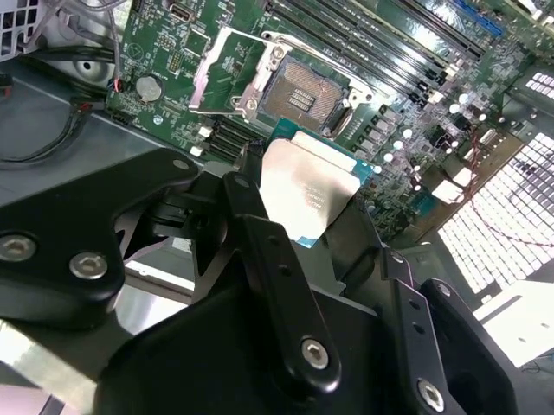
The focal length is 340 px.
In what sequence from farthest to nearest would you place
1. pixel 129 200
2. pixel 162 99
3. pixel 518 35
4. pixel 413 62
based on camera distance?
pixel 162 99, pixel 413 62, pixel 518 35, pixel 129 200

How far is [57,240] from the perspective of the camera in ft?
0.21

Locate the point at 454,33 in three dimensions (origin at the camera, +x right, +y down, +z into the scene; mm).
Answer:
(132, -127, 251)

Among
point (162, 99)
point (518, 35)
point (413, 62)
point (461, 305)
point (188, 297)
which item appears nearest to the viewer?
point (461, 305)

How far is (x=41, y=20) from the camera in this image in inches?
10.31

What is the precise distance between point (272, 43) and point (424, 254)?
214 millimetres

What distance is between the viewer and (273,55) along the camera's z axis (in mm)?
258

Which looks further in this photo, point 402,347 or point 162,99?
point 162,99

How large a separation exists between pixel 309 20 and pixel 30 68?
231 millimetres

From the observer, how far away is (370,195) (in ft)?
1.10

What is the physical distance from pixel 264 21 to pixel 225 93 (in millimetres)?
63

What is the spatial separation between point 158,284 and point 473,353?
156 mm

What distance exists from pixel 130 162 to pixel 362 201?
0.10m

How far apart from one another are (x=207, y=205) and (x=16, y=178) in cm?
16.2

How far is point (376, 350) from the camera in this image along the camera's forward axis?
0.268ft

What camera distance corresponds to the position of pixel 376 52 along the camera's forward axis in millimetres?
259

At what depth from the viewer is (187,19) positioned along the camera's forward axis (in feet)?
0.79

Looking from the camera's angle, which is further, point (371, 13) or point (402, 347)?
point (371, 13)

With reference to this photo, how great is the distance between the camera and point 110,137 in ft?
0.90

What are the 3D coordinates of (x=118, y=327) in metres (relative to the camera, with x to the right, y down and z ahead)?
(-0.030, 0.024, 0.066)

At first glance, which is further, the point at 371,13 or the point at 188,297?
the point at 371,13

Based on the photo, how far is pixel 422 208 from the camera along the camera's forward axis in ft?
1.10

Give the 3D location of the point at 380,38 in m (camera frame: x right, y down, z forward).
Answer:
(0.078, -0.124, 0.253)
